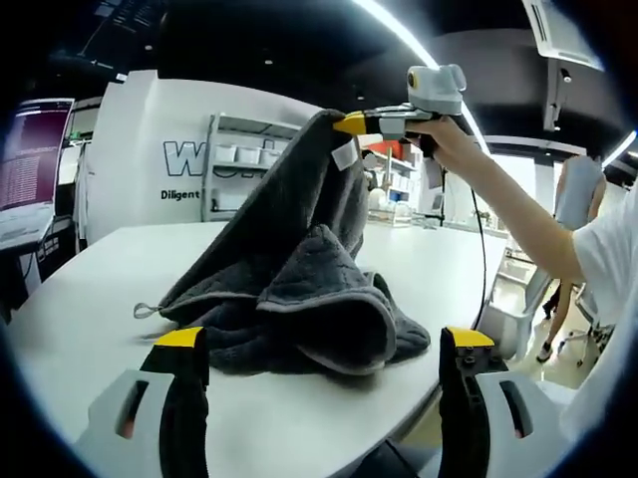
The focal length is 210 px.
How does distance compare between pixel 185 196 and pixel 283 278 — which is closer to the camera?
pixel 283 278

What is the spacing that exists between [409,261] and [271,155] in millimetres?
2428

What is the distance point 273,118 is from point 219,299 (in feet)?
10.868

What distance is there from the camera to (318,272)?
19.3 centimetres

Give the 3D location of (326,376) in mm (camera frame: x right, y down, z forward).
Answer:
(3, 121, 156)

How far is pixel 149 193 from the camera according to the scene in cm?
193.3

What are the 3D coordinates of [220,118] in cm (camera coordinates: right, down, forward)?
(-114.8, -136.2, 189.7)

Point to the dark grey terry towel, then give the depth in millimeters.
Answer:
(299,289), 182 millimeters

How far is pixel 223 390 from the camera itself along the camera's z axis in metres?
0.122

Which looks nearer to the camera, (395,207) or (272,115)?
(395,207)

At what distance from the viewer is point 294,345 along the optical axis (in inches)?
6.99

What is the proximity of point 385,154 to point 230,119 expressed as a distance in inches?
145.89

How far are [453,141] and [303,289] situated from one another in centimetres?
25.1

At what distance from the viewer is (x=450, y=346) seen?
8.4 centimetres

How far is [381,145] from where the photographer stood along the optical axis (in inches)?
176.94

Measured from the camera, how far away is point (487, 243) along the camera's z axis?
1012mm

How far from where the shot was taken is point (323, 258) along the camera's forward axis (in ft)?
0.664

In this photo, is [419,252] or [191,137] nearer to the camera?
[419,252]
